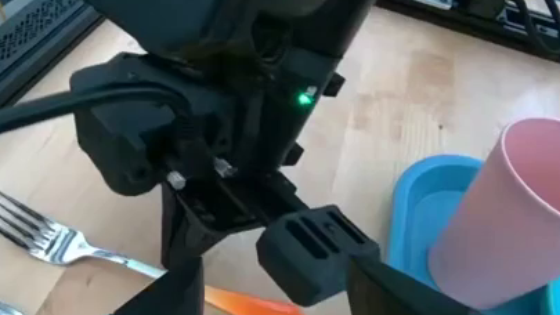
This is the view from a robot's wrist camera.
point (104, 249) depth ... 26.5 centimeters.
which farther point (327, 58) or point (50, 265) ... Point (50, 265).
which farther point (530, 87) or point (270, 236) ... Point (530, 87).
